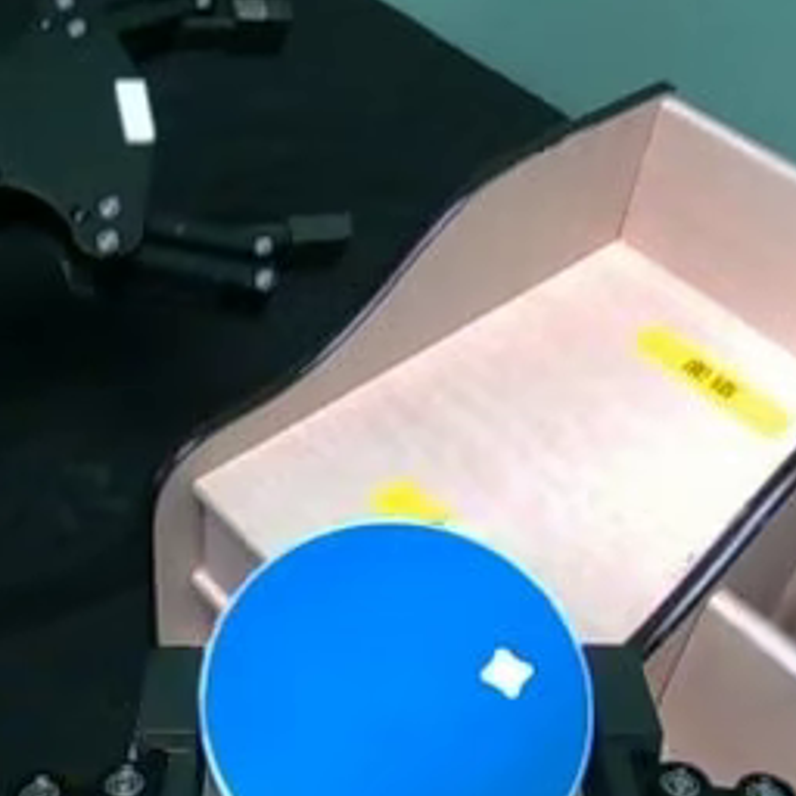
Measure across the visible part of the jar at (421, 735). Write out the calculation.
Actual size ≈ 4.7 cm
Endpoints: (200, 735), (592, 735)
Size in pixels = 592 - 200 = 392 px
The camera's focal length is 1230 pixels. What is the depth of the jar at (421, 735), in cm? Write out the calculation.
Depth = focal length · actual size / size in pixels = 1230 · 4.7 / 392 = 14.7 cm
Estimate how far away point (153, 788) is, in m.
0.140
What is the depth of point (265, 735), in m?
0.145
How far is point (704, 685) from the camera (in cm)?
27.8
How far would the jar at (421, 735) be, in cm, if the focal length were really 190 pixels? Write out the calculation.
Depth = focal length · actual size / size in pixels = 190 · 4.7 / 392 = 2.3 cm
